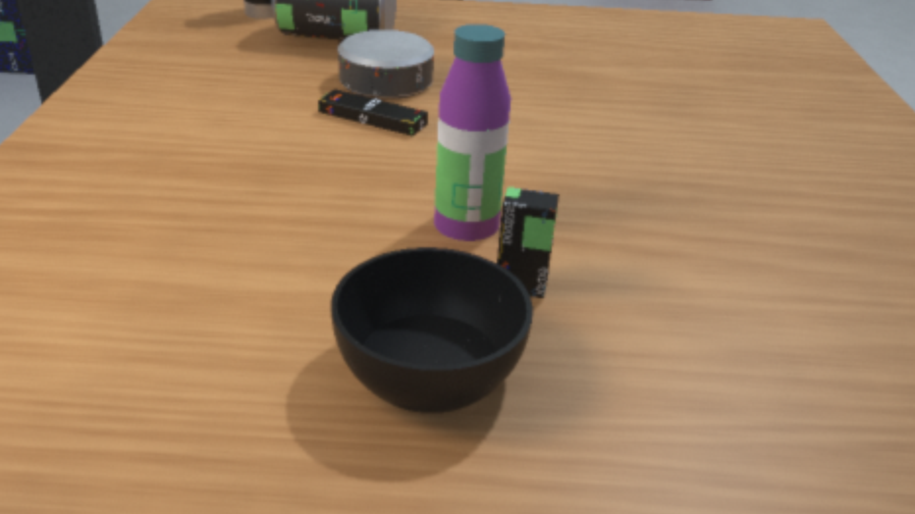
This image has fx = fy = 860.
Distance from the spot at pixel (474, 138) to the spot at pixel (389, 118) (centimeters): 18.2
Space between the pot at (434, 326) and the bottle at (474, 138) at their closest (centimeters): 7.4
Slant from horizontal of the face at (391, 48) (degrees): 0
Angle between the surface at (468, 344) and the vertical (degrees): 90
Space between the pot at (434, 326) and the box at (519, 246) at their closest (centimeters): 2.7
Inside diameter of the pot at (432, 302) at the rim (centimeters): 9.6
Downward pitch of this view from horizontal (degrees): 34
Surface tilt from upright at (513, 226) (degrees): 0
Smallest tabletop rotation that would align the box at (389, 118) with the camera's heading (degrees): 67
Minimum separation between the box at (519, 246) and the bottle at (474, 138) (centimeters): 3.9
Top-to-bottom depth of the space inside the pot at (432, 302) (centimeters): 3.7
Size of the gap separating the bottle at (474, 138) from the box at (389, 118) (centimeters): 11.2
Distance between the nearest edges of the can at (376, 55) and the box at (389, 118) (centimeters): 1.9
